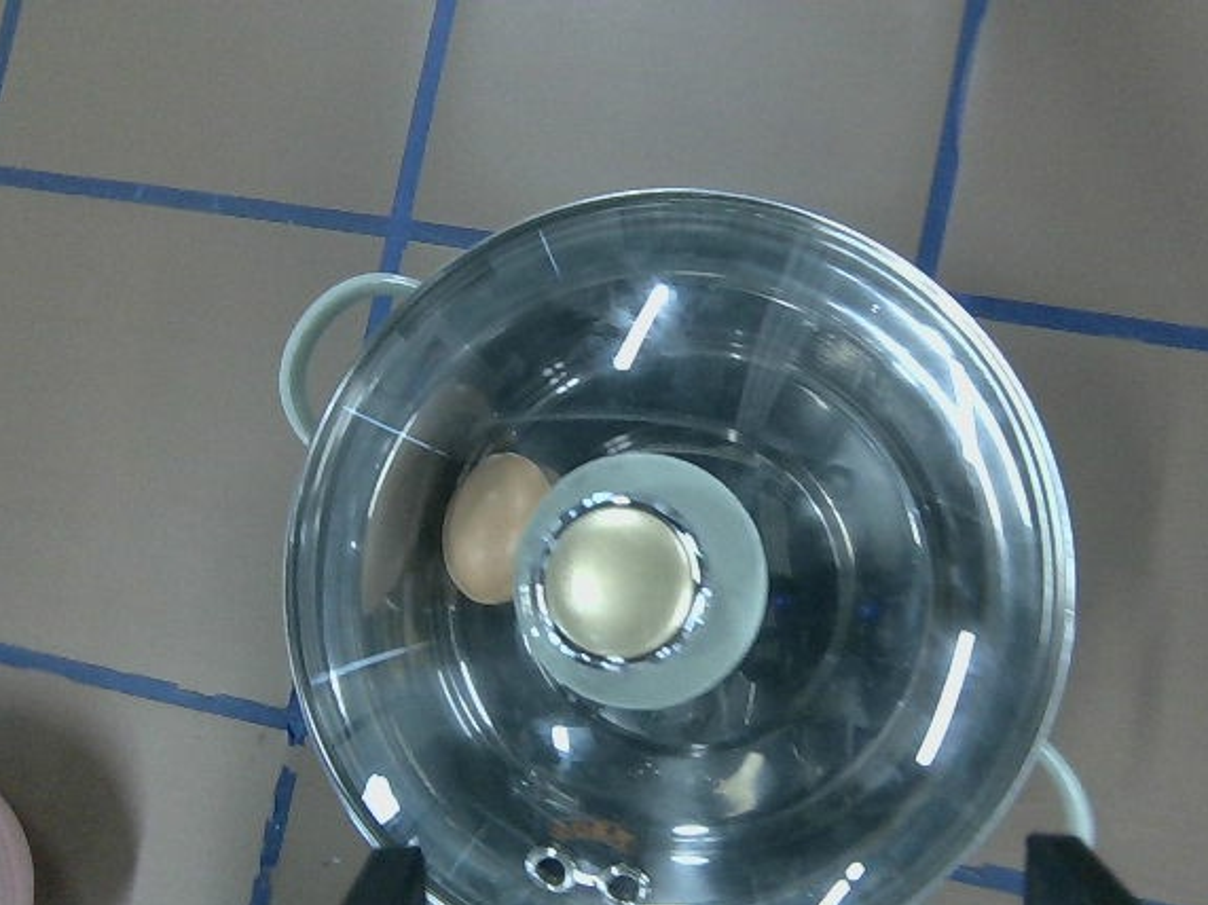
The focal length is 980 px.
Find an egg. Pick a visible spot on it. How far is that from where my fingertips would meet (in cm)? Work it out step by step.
Where the fingertips would meet: at (717, 861), depth: about 16.0 cm
Egg: at (502, 491), depth: about 37.4 cm
Forward = object depth - fingertip depth = 37.4 - 16.0 = 21.4 cm
Right of the fingertips: about -6.6 cm
Down from the fingertips: about -6.4 cm
Straight-line distance = sqrt(forward^2 + right^2 + down^2) = sqrt(21.4^2 + (-6.6)^2 + (-6.4)^2) = 23.3 cm
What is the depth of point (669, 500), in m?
0.260
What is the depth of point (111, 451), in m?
0.485
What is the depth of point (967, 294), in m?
0.428
